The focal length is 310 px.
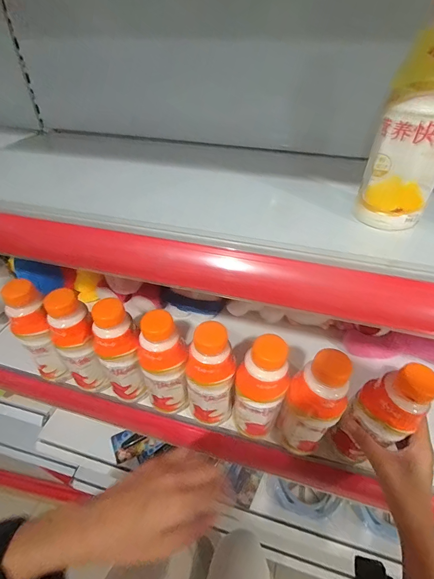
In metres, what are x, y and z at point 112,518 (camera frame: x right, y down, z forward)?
(-0.089, 0.195, 0.261)

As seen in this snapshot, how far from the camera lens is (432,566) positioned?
29.2 cm

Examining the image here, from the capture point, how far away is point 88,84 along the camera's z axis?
672 mm

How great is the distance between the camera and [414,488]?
329 mm

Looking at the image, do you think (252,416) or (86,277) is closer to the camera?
(252,416)

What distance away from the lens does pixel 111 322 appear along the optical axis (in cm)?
39.3

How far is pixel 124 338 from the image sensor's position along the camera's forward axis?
0.409m

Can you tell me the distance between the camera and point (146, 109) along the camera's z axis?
79.2 centimetres

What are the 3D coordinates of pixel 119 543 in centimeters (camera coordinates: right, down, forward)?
(-8.1, 20.9, 25.2)

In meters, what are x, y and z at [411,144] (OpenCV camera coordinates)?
(0.171, -0.127, 0.270)

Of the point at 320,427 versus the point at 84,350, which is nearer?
the point at 320,427

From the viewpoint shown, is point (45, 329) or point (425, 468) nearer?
point (425, 468)

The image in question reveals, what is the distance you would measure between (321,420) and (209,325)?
0.177 m

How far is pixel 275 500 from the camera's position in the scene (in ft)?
2.274

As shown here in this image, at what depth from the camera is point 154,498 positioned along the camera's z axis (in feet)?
0.886

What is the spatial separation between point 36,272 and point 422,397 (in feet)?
2.131

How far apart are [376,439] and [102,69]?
856mm

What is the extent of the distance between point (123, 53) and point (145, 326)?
26.01 inches

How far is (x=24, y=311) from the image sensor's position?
43.0cm

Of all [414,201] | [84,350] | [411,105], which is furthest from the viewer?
[84,350]

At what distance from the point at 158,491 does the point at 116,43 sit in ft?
2.717

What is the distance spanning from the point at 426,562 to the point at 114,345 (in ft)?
1.326

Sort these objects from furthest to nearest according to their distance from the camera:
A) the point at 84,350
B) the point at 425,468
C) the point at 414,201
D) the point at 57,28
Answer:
1. the point at 57,28
2. the point at 84,350
3. the point at 425,468
4. the point at 414,201
